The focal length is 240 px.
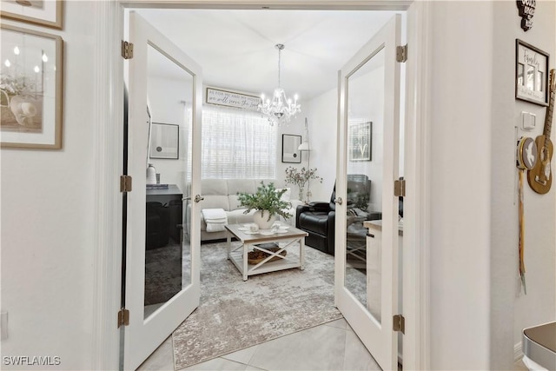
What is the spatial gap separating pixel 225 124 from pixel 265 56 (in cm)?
187

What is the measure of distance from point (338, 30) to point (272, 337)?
10.3ft

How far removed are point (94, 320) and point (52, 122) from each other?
1.04 meters

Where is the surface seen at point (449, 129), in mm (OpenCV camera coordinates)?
(845, -274, 1173)

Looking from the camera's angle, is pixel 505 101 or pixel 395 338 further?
pixel 395 338

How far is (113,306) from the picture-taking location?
1.30 m

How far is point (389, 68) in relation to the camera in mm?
1429

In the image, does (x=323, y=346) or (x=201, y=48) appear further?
(x=201, y=48)

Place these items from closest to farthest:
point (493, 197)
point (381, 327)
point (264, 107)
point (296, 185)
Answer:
point (493, 197), point (381, 327), point (264, 107), point (296, 185)

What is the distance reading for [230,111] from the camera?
5.03m

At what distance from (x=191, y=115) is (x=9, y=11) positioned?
1062mm

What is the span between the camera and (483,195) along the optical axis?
3.30ft

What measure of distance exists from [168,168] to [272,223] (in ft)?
5.09

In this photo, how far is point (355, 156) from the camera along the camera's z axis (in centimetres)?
193

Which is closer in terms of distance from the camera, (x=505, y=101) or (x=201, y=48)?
(x=505, y=101)

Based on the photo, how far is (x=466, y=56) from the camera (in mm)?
1081

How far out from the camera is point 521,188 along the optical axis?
1.19 metres

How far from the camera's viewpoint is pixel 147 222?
158 centimetres

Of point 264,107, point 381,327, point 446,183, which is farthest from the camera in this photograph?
point 264,107

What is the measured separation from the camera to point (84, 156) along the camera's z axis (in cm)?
125

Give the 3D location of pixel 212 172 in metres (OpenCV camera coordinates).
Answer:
(-1.35, -0.27, 4.88)

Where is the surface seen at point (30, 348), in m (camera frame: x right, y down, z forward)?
(-1.24, 0.82, 1.19)

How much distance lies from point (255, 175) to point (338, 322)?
380 centimetres
